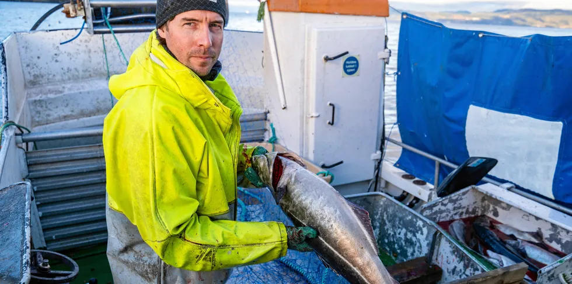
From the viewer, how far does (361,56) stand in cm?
443

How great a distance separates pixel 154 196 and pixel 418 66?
13.0 feet

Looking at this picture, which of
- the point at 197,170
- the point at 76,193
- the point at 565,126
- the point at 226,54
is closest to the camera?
the point at 197,170

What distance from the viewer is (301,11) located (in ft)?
13.5

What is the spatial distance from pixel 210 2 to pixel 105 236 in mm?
3570

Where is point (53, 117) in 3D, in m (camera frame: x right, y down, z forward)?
(-3.07, -0.32, 5.71)

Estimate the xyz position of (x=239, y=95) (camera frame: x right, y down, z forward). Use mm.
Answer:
(-702, -702, 6527)

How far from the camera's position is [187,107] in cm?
185

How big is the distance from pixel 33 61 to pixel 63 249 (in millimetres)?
2643

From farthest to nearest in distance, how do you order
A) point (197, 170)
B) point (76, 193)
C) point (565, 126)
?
point (76, 193) → point (565, 126) → point (197, 170)

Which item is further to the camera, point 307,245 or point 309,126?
point 309,126

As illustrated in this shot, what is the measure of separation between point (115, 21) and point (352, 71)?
110 inches

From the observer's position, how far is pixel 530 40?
152 inches

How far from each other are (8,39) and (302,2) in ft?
11.3

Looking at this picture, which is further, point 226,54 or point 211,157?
point 226,54

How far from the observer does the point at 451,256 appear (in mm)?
3143

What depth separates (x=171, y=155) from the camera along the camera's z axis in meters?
1.73

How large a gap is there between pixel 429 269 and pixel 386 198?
73cm

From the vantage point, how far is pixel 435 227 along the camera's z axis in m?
3.25

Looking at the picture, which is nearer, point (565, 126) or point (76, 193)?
point (565, 126)

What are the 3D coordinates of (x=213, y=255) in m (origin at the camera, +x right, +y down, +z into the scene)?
(-0.31, 0.48, 1.83)

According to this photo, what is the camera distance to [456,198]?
12.6ft

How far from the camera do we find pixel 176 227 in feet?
5.76
